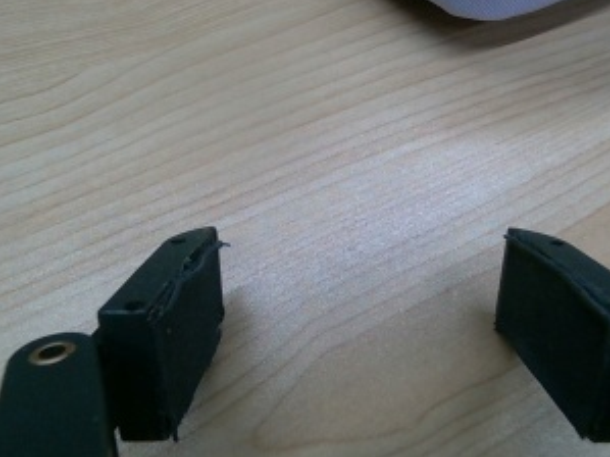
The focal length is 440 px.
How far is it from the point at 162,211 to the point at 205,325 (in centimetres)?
5.0

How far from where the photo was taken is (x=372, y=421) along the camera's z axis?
93 millimetres

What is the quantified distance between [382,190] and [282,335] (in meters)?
0.049

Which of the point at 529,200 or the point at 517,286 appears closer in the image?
the point at 517,286

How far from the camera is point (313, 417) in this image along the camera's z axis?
0.094 m

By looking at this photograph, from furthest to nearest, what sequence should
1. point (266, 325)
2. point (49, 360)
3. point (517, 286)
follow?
point (266, 325) → point (517, 286) → point (49, 360)

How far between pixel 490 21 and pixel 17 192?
16.7cm

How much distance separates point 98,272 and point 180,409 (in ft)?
0.178

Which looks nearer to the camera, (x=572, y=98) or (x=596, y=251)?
(x=596, y=251)

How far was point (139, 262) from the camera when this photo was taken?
113 millimetres

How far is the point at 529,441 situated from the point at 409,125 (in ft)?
0.295

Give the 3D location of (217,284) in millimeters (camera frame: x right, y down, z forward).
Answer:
(-18, 11, 90)

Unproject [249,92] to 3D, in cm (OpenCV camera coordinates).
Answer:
(-1.8, -4.4, 14.3)

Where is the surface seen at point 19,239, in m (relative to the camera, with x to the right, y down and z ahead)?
(-0.075, 0.003, 0.117)

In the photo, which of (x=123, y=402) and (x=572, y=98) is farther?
(x=572, y=98)

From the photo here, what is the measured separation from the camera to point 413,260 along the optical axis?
112mm

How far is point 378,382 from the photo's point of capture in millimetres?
97

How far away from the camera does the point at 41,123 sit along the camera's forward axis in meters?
0.138

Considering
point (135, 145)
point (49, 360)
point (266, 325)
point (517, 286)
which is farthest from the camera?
point (135, 145)

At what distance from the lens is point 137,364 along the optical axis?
0.065 m

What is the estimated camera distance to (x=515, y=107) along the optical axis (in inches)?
5.47

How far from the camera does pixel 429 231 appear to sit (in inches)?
4.59

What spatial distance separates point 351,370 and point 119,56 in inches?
5.09
